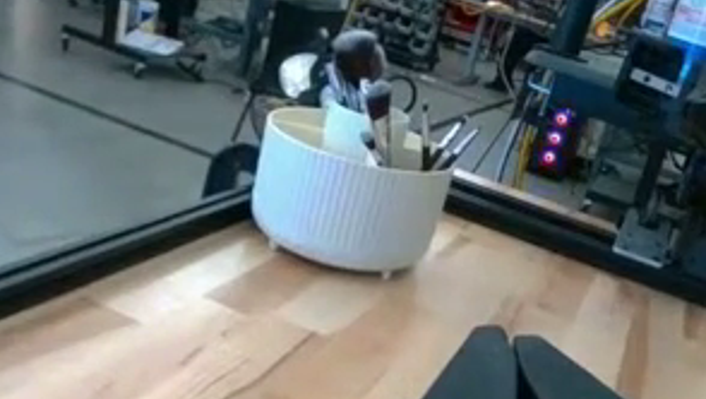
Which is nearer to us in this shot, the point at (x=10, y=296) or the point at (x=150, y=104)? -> the point at (x=10, y=296)
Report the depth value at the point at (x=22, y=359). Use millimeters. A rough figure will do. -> about 328 mm
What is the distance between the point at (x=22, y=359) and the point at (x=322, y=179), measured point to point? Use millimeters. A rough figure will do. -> about 185 mm
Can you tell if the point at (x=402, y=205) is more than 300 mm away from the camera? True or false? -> true
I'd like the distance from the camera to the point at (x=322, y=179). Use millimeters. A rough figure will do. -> about 450 mm
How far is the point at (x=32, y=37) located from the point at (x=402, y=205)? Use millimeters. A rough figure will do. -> about 3191 mm
